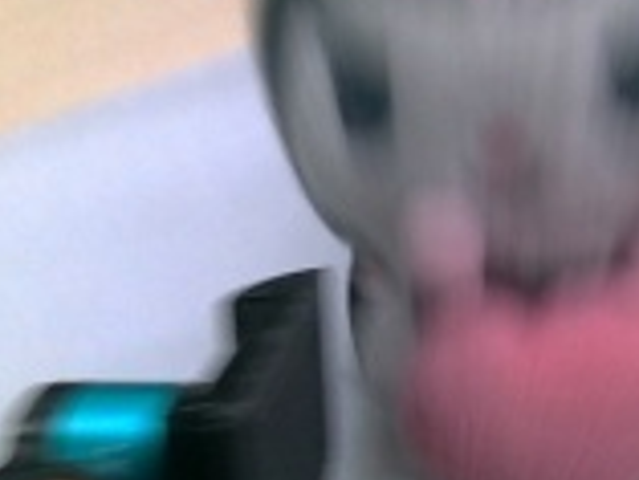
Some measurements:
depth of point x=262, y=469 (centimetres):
8.0
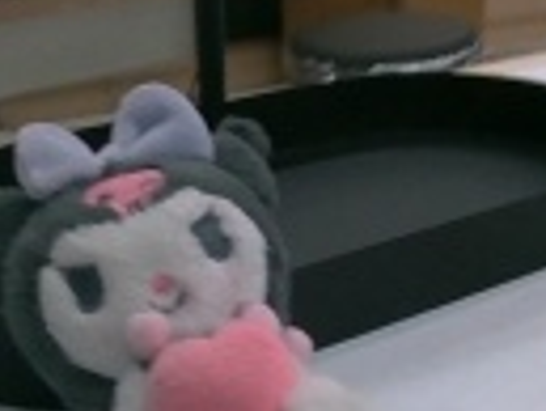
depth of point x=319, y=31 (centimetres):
157.6
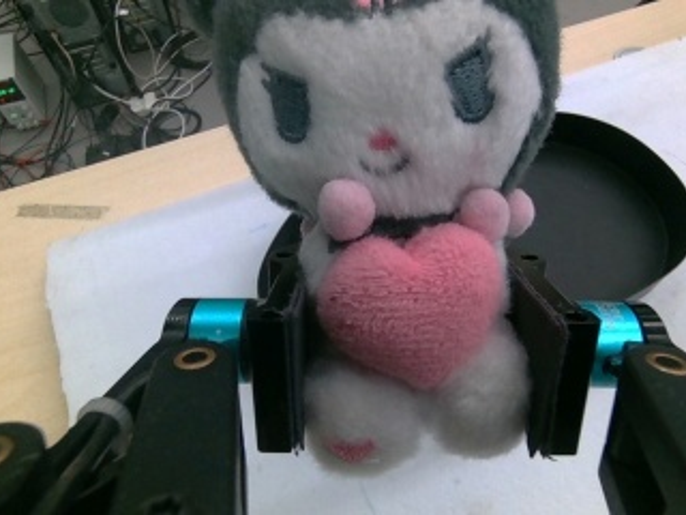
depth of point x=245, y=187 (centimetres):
34.9
